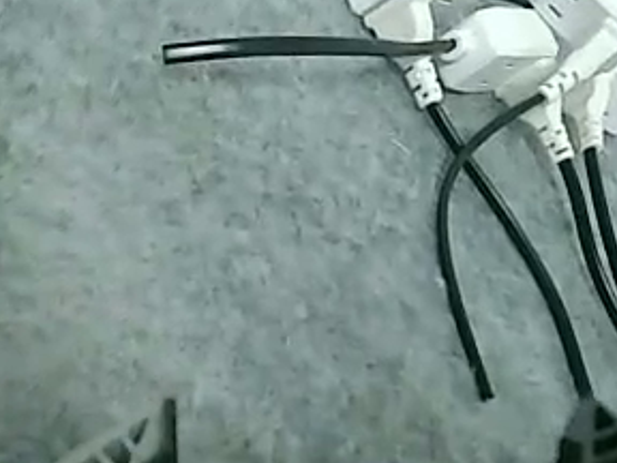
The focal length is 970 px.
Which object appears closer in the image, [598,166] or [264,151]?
[264,151]

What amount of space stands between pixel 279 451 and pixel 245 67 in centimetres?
12.4

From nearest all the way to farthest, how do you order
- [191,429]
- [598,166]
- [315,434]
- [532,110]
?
[191,429]
[315,434]
[532,110]
[598,166]

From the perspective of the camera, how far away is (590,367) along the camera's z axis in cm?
34.2

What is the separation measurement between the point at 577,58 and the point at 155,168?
0.183 metres

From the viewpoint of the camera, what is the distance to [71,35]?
259 mm

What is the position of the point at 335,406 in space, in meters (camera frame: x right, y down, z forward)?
(0.007, 0.046, 0.254)

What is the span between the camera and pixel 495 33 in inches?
13.92

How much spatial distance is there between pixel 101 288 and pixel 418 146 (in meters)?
0.150

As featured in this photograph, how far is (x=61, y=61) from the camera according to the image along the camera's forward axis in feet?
0.826

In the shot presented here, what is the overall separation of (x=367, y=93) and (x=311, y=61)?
0.95 inches

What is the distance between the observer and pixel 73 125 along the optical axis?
244 mm

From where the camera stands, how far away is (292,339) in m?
0.255

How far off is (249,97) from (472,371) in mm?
108

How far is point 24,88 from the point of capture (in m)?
0.239

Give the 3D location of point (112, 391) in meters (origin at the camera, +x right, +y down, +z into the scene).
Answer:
(-0.044, 0.036, 0.212)

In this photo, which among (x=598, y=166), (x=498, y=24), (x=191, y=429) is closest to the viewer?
(x=191, y=429)

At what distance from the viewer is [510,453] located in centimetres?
29.1

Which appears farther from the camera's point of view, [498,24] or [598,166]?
[598,166]

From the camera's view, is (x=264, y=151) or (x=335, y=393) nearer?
(x=335, y=393)

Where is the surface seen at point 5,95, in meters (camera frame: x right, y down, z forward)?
(-0.074, -0.033, 0.234)

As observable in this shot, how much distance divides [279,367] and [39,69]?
0.098 m

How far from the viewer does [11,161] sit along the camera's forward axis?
0.742ft
